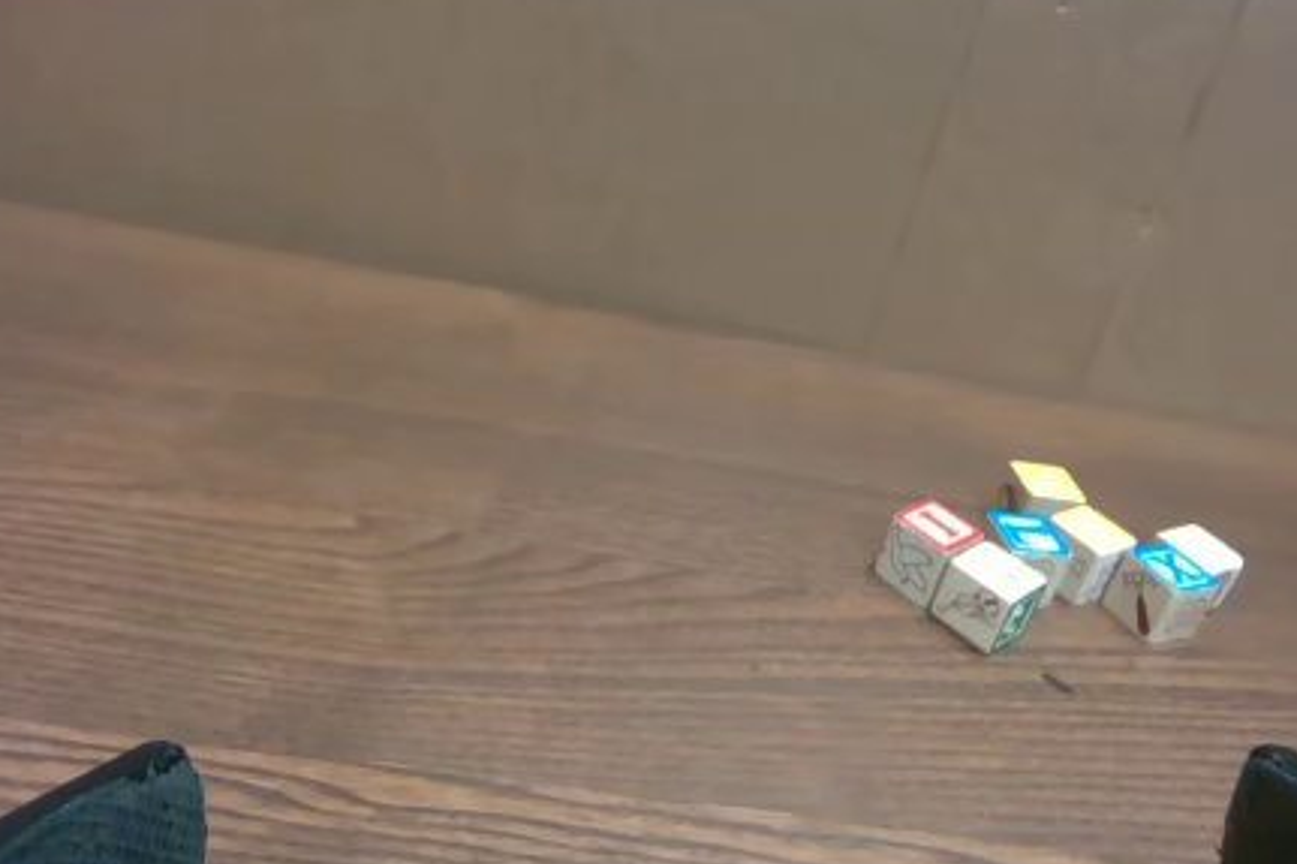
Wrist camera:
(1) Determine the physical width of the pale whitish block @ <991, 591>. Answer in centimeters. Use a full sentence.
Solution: The breadth of the pale whitish block @ <991, 591> is about 3.8 cm.
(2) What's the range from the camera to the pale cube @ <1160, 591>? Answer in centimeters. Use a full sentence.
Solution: The camera sees the pale cube @ <1160, 591> at a depth of 41.9 cm.
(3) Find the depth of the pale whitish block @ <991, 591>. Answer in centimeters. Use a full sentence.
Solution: From the viewpoint of this photo, the pale whitish block @ <991, 591> is 38.6 cm away.
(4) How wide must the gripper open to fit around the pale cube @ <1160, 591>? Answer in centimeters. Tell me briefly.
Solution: The estimated width of the pale cube @ <1160, 591> is 4.2 cm.
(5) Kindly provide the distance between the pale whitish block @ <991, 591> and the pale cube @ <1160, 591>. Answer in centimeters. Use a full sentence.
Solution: A straight line from the pale whitish block @ <991, 591> to the pale cube @ <1160, 591> would be 8.9 cm long.
